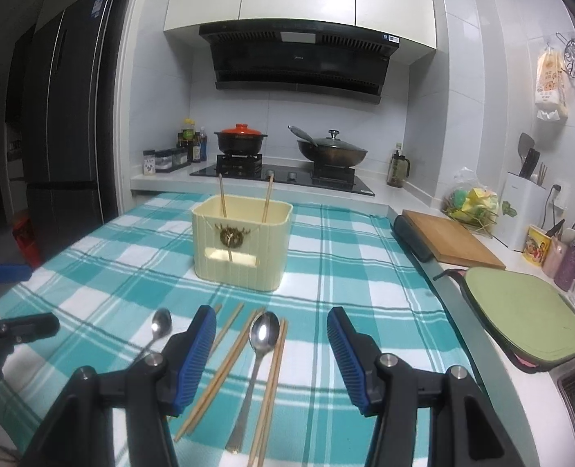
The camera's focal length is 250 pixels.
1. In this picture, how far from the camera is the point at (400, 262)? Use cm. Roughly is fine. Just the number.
57
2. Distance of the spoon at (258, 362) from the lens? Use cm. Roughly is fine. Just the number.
28
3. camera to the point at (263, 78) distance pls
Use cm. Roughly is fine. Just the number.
112
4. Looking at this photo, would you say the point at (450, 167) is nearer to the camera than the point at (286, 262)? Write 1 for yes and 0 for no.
0
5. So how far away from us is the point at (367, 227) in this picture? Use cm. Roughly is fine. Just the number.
76
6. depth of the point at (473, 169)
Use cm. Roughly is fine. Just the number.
81
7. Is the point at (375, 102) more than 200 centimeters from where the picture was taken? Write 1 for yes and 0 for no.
0
